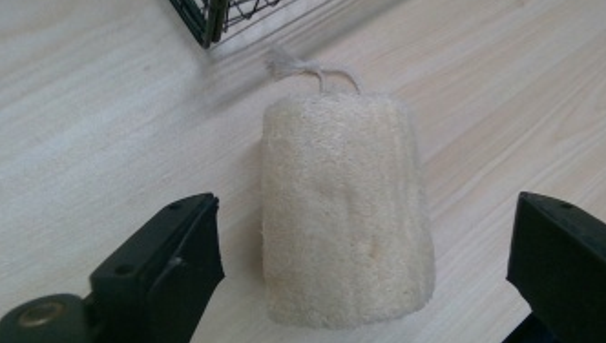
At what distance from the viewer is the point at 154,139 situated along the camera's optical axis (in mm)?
168

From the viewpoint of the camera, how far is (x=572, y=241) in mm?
73

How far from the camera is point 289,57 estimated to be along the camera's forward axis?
0.19m

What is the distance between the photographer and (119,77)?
16.6cm

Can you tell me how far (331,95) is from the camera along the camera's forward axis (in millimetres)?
133

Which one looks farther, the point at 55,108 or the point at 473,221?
the point at 473,221

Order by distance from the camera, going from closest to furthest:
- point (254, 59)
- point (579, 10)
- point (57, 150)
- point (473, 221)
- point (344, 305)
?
point (344, 305)
point (57, 150)
point (254, 59)
point (473, 221)
point (579, 10)

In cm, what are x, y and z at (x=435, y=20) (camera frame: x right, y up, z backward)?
(7.1, 8.0, -21.0)

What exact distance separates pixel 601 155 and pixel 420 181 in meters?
0.17

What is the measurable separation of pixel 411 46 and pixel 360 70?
0.03m

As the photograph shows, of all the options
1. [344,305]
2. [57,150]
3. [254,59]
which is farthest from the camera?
[254,59]

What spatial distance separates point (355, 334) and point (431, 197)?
0.08m

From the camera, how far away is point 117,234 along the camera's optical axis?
0.528 ft

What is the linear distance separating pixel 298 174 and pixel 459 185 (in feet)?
0.38

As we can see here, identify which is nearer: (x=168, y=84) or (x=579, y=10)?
(x=168, y=84)

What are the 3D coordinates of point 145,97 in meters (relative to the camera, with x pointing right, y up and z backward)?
(-0.064, 0.030, -0.168)

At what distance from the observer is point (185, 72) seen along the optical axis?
0.567 feet

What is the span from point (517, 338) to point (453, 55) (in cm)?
21.7

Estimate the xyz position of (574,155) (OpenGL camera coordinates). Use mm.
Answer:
(166, 10, -231)

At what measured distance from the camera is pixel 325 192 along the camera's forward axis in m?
0.13

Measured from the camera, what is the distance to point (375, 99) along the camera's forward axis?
13.5 cm

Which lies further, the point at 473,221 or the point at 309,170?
the point at 473,221

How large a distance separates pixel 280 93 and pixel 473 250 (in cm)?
13.1
